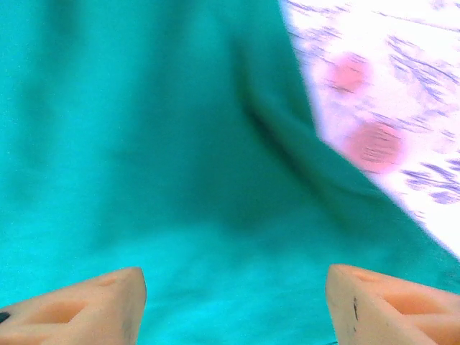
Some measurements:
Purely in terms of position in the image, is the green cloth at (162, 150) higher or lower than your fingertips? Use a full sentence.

The green cloth at (162, 150) is higher in the image.

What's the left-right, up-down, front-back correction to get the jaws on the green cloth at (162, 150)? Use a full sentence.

The arm brings its fingertips to the green cloth by translating the gripper 3.7 cm left, 2.0 cm up and 6.7 cm forward.

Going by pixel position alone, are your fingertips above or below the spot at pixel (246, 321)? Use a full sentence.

In the 2D image, the fingertips are above the spot at pixel (246, 321).

